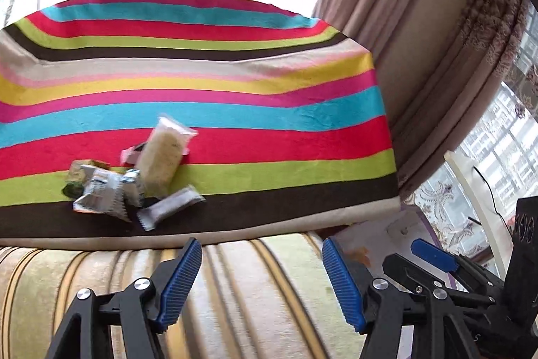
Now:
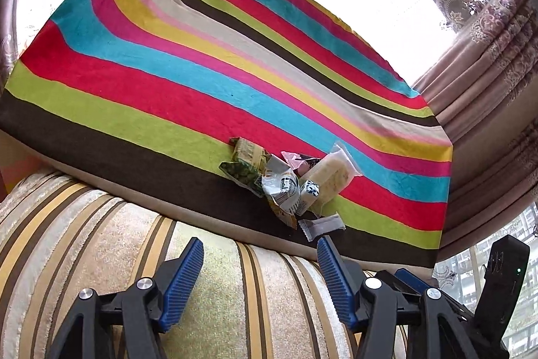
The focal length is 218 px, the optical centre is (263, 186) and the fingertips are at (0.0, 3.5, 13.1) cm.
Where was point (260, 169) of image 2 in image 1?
[84, 181]
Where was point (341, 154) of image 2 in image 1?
[163, 124]
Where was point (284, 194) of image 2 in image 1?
[90, 196]
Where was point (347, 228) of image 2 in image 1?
[209, 198]
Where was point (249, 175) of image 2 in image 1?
[79, 190]
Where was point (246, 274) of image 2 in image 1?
[65, 277]
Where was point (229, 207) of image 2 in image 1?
[74, 224]
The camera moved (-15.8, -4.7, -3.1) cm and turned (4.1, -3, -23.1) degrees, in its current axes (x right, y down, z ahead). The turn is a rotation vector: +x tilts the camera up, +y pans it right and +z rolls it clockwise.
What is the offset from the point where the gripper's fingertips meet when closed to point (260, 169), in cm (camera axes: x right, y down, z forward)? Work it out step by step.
In image 1: (84, 181)
Lens distortion: too large to triangulate
Depth ≈ 21.0 cm
Right of the camera = (x − centre x) × depth ÷ focal length = (260 − 263) × 21.0 ÷ 218 = -0.3 cm
Down from the camera = (y − centre y) × depth ÷ focal length = (169 − 186) × 21.0 ÷ 218 = -1.6 cm
From the fingertips = (right, down, depth) − fingertips = (-0.3, -1.6, 21.0) − (0.0, 3.5, 13.1) = (-0.3, -5.1, 7.9) cm
Between the fingers? no
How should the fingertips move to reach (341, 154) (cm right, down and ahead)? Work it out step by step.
In image 1: (163, 124)
Lens distortion: too large to triangulate
Depth ≈ 24.4 cm
Right of the camera ≈ 9.2 cm
Down from the camera ≈ -3.8 cm
From the fingertips = (right, down, depth) − fingertips = (9.2, -3.8, 24.4) − (0.0, 3.5, 13.1) = (9.2, -7.3, 11.3) cm
Between the fingers? no
